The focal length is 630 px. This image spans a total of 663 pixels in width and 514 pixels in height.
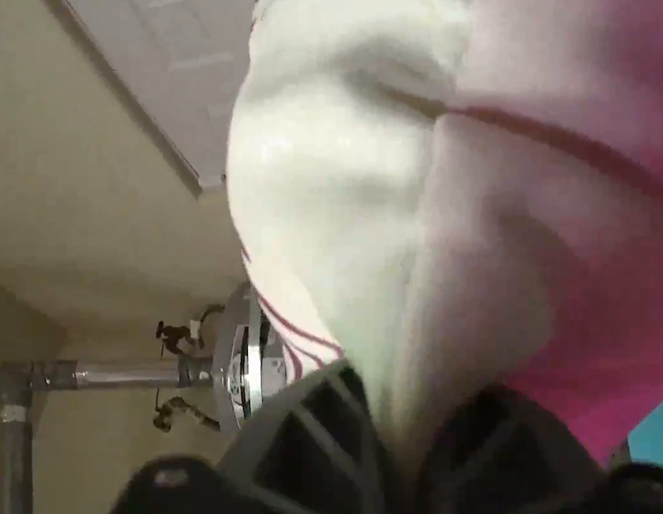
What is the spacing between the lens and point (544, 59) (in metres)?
0.09

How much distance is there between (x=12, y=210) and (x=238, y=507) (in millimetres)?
2315

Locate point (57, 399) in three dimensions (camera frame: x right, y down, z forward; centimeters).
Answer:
(-115.6, 60.7, 268.3)

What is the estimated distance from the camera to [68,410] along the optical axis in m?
2.66

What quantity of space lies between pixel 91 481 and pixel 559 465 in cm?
273.9

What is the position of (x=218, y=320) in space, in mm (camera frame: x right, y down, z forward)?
(-405, 231, 2279)

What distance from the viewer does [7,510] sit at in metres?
1.83

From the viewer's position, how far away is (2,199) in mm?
2073

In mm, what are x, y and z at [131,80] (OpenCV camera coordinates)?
(-516, -442, 1575)

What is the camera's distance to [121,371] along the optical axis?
2.23m

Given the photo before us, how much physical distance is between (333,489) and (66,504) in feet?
9.02

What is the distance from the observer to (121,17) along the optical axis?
1399mm

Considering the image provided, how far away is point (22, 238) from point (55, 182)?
1.410 ft

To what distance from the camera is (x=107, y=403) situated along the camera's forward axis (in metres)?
2.66

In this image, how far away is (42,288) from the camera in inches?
102.64

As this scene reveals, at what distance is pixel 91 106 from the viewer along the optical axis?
1647mm
